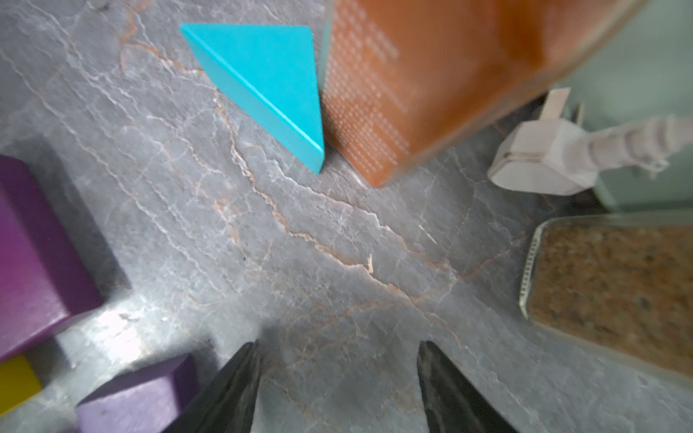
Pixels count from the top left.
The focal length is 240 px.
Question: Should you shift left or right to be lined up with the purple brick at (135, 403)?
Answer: left

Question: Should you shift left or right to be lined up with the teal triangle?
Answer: left

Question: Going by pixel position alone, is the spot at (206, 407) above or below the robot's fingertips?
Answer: below

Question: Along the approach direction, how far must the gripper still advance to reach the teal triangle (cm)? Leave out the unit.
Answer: 2.7

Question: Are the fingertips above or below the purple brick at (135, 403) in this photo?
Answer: above

